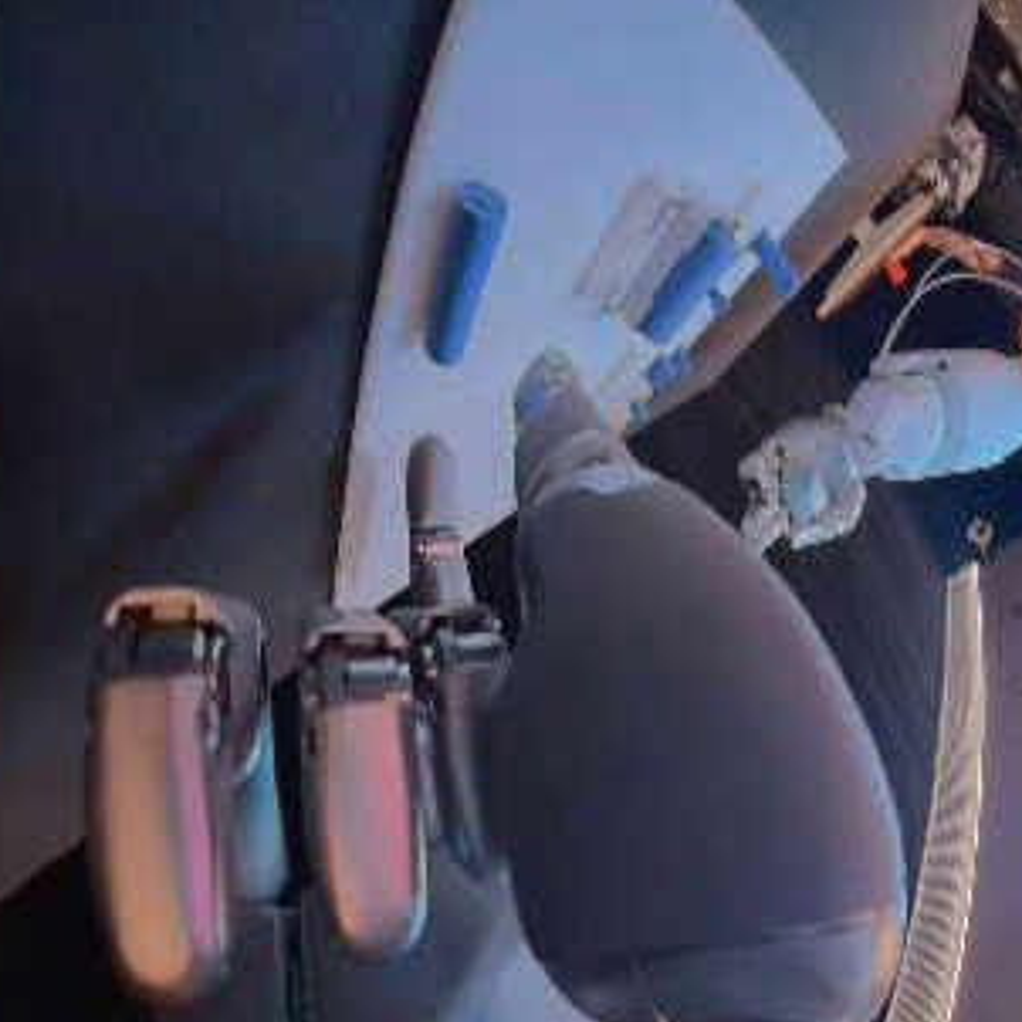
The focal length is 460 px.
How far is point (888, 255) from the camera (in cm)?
110.9
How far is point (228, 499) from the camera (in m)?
0.142
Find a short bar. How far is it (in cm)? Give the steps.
Position in the image: (461, 269)
Edges: (439, 363), (484, 183)
Span in the image = sqrt((484 - 439)^2 + (363 - 183)^2) = 186 px
Actual span ≈ 4.9 cm
Distance from the camera = focal length * actual span / span in the image = 460 * 4.9 / 186 = 12.1 cm
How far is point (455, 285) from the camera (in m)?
0.122
